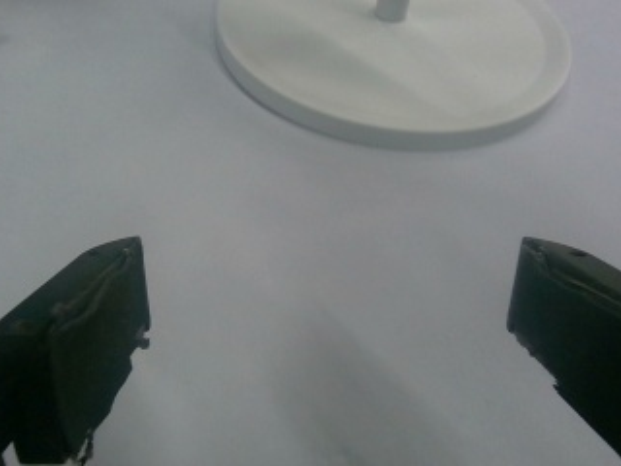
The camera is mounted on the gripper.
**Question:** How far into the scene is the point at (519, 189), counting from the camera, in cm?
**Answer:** Roughly 20.2cm.

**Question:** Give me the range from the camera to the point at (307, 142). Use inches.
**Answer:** Roughly 8.2in.

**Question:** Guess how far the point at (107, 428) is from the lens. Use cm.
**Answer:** Roughly 13.1cm.

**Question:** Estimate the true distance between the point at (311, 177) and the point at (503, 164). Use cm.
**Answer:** Roughly 9.6cm.

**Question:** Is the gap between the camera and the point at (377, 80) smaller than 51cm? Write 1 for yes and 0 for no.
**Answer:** 1

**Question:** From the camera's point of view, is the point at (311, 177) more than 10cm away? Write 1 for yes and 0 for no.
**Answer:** 1

